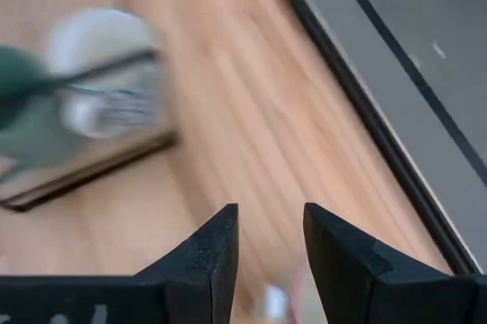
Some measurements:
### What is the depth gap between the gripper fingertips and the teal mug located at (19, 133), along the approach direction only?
13 cm more.

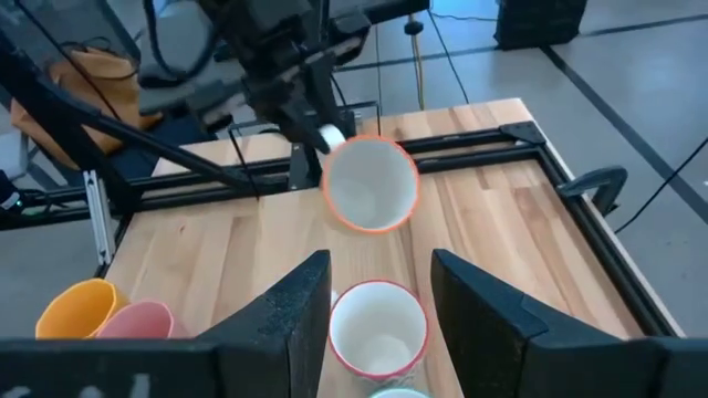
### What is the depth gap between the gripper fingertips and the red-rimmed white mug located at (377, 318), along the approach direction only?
18 cm more.

